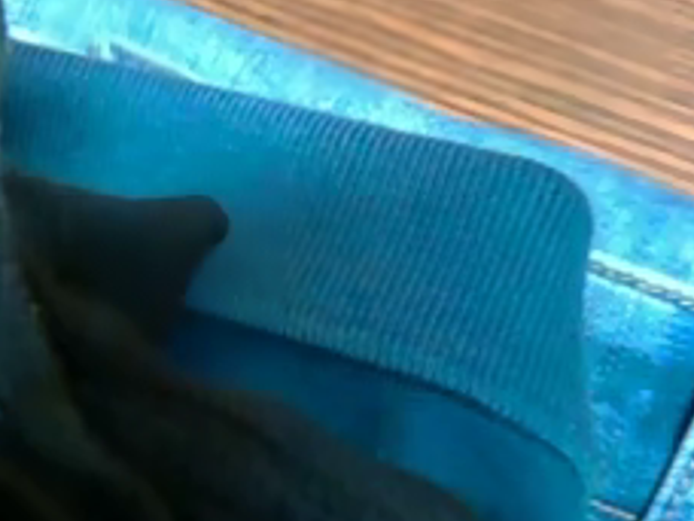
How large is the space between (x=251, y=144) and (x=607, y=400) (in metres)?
0.07

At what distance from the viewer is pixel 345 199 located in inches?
5.43

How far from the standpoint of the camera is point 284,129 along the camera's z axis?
5.68 inches

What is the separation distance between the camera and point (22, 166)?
0.485 feet

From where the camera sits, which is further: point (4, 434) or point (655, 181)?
point (655, 181)

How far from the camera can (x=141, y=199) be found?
0.456 feet

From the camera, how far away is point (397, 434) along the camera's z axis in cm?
12.6

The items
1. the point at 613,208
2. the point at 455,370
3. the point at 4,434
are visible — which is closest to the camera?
the point at 4,434

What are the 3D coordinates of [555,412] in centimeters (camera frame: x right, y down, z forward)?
(2.7, 2.0, 13.1)

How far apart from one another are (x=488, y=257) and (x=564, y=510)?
0.115ft

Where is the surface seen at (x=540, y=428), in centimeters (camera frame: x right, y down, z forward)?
(2.5, 2.2, 12.9)

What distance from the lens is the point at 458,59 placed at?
0.788 feet

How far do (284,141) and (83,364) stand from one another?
0.06 m

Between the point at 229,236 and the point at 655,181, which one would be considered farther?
the point at 655,181

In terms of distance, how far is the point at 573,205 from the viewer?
14.2cm

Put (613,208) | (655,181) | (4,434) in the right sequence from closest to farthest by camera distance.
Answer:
(4,434)
(613,208)
(655,181)

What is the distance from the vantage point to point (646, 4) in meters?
0.24

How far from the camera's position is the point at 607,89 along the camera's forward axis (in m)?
0.23

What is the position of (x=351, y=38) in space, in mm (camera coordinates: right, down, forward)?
(1, -53, 245)

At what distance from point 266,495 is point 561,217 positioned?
0.211ft

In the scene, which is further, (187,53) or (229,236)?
(187,53)

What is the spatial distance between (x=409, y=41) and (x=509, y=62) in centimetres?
2.4
